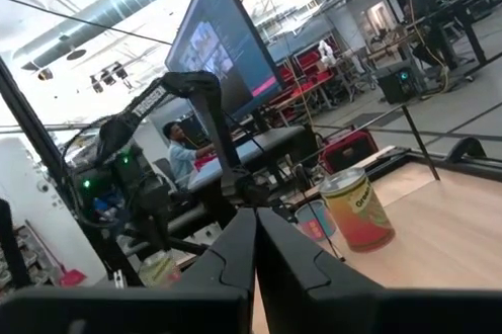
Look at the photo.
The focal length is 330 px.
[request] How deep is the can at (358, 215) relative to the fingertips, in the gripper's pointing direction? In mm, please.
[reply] 303 mm along the approach axis.
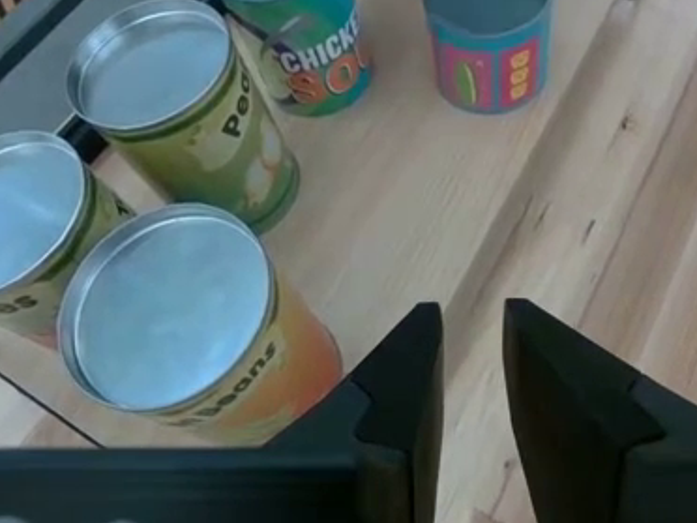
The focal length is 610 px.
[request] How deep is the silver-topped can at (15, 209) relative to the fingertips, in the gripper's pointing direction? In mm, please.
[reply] 109 mm along the approach axis.
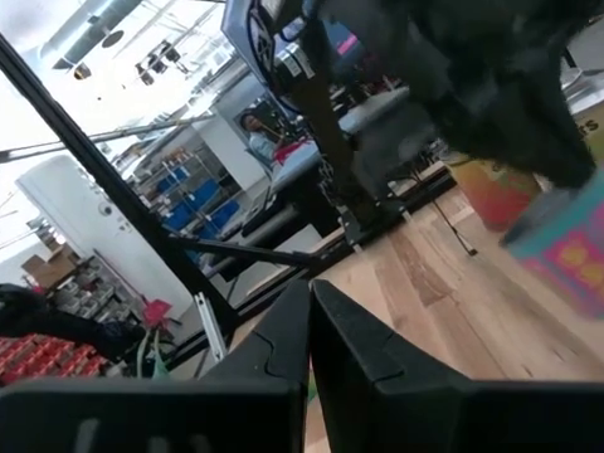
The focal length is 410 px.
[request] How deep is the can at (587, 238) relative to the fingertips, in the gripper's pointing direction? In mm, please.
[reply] 108 mm along the approach axis.
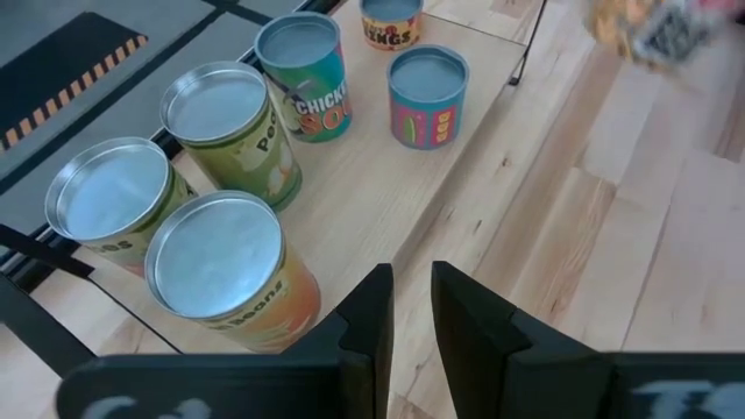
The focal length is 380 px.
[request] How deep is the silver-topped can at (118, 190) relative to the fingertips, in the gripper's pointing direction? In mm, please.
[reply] 107 mm along the approach axis.
